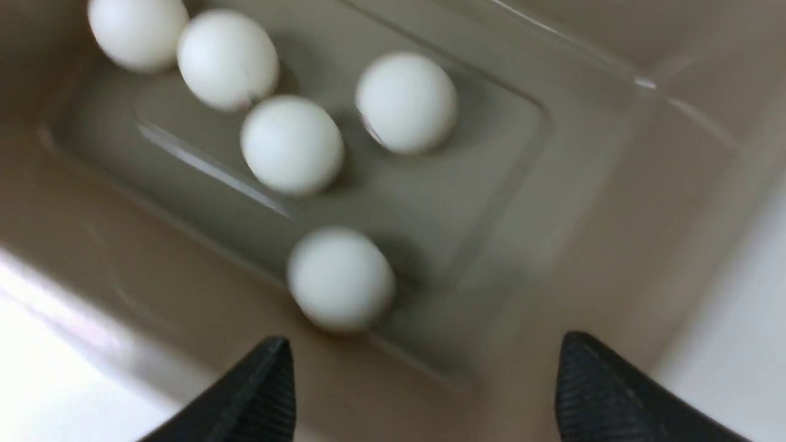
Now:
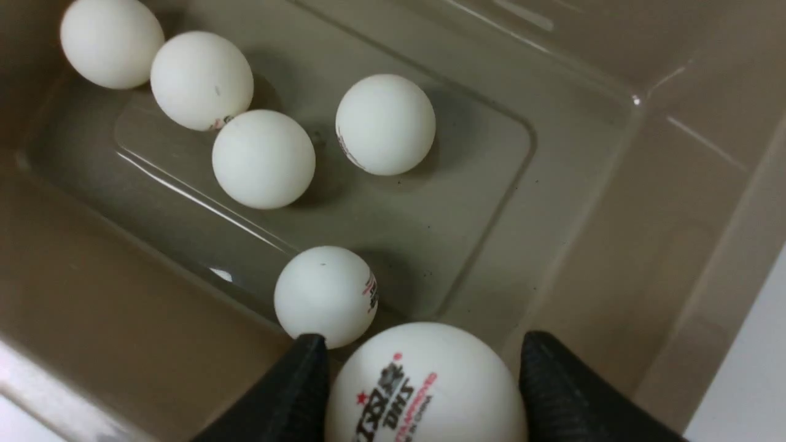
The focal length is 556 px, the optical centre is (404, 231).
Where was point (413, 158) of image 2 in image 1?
[434, 138]
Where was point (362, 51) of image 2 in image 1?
[381, 34]
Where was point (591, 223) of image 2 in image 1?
[601, 199]
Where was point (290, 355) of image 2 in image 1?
on the gripper
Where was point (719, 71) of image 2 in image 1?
[725, 56]
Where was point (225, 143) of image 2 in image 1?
[253, 126]
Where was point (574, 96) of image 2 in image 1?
[584, 79]
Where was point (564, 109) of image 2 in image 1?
[574, 92]
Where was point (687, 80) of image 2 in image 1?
[693, 64]
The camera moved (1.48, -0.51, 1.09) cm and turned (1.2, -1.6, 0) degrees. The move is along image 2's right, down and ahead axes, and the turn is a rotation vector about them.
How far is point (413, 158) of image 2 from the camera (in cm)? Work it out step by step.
In image 1: (434, 138)
Lens distortion: small
Without the rotation = (434, 138) rotated by (-1.2, 1.6, 0) degrees = (449, 150)
Disparity in x = 449 - 413 = 36 px
Pixels from centre = 449 - 404 = 45 px
Depth = (focal length · move right - pixels from centre · move ahead) / disparity = (556 · 1.48 - 45 · 1.09) / 36 = (822.88 - 49.05) / 36 = 773.83 / 36 = 21.5 cm
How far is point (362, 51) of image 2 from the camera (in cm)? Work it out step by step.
In image 1: (381, 34)
Lens distortion: small
Without the rotation = (381, 34) rotated by (-1.2, 1.6, 0) degrees = (397, 47)
Disparity in x = 397 - 362 = 35 px
Pixels from centre = 397 - 404 = -7 px
Depth = (focal length · move right - pixels from centre · move ahead) / disparity = (556 · 1.48 - (-7) · 1.09) / 35 = (822.88 - (-7.63)) / 35 = 830.51 / 35 = 23.7 cm
